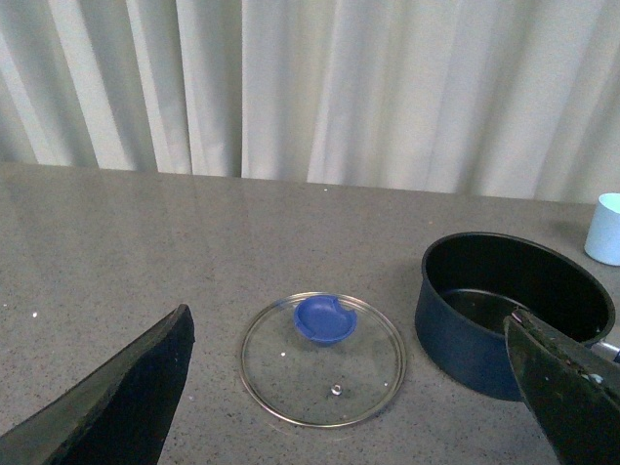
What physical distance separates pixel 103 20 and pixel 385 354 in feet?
2.26

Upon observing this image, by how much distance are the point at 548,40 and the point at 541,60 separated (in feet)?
0.09

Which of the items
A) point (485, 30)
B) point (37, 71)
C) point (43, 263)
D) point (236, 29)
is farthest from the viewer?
point (37, 71)

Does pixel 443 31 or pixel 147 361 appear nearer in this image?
pixel 147 361

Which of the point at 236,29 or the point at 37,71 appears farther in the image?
the point at 37,71

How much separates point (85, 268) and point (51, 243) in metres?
0.10

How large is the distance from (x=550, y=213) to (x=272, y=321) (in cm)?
53.5

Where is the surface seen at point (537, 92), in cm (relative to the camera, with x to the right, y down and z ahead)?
(36.0, -22.2, 61.6)

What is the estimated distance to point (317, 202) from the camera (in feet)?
2.27

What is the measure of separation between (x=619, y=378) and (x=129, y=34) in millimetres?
784

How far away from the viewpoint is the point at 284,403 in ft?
1.14

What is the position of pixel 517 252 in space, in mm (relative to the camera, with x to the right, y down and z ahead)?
(235, 23, 437)

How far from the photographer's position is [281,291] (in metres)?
0.48

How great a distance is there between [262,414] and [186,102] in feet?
1.79

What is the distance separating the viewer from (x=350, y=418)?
33.6 cm

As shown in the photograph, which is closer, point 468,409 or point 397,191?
point 468,409

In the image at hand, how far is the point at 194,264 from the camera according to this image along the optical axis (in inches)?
20.77

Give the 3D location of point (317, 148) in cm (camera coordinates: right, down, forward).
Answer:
(1.4, -15.1, 71.1)

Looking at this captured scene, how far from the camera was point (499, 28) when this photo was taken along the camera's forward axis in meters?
0.59

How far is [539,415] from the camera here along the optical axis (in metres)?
0.09

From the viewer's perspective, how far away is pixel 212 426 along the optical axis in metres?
0.33

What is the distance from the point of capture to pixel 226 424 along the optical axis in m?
0.33

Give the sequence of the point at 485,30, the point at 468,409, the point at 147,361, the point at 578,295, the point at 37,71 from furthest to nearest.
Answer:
the point at 37,71 → the point at 485,30 → the point at 578,295 → the point at 468,409 → the point at 147,361
